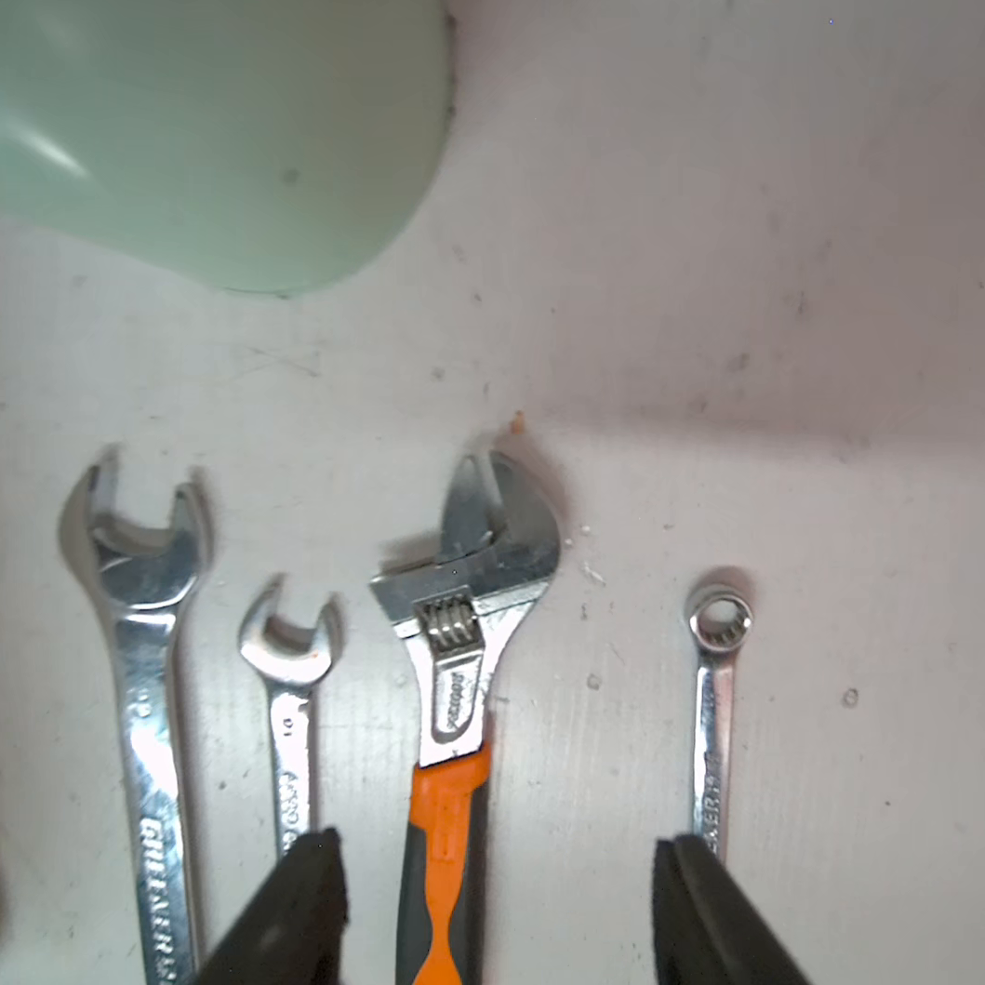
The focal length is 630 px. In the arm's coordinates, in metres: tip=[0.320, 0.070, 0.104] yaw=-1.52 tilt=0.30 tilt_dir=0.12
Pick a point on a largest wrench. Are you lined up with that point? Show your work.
Largest wrench: at (147, 565)
Spot straight below the gripper: (524, 637)
Offset right in the image ≈ -0.114 m
Offset up in the image ≈ 0.021 m
Image right, in the arm's axes = (cos(yaw), sin(yaw)) = (cos(-1.52), sin(-1.52)) = (0.051, -0.999)
Image up, in the arm's axes = (-sin(yaw), cos(yaw)) = (0.999, 0.051)
Move = offset right × image right + offset up × image up = -0.114 × (0.051, -0.999) + 0.021 × (0.999, 0.051) = (0.015, 0.115) m
New position = tip + move = (0.320, 0.070) + (0.015, 0.115) = (0.335, 0.185) m
Length of the move = √(0.015² + 0.115²) = 0.116 m
Lined up (within 0.02 m)? 0.116 ≥ 0.02, so no
